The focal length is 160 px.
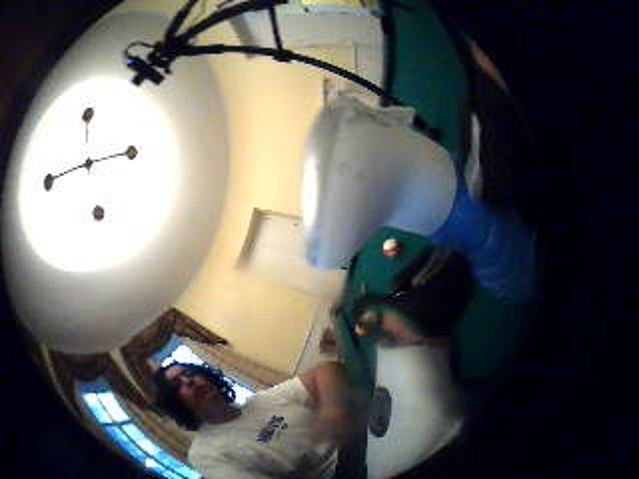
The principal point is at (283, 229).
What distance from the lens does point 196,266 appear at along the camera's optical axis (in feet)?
10.877

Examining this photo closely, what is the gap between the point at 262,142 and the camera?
3.069 m

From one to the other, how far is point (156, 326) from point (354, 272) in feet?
11.185

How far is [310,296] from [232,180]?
10.508ft

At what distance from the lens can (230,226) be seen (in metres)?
3.799

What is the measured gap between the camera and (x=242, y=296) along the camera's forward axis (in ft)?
9.470

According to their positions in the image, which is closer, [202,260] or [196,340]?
[196,340]

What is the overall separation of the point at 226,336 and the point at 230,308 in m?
0.553

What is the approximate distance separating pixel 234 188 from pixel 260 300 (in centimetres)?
268.3

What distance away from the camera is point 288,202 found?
3.313 metres

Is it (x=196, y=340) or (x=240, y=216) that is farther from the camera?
(x=240, y=216)

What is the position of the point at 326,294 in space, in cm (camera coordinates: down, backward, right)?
(123.1, -270.6, 80.8)

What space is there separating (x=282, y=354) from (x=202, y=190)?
11.706 ft

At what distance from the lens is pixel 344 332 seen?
58.6 cm

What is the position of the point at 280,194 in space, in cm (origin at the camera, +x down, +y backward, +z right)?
(-75.1, -331.4, -6.0)

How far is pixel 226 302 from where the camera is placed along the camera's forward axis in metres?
2.827

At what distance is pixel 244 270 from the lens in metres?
3.294

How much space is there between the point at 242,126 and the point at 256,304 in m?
3.815

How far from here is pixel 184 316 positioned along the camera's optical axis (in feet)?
8.032

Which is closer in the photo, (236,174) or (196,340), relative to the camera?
(196,340)

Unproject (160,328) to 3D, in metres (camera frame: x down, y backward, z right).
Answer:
(1.849, -2.024, -2.270)
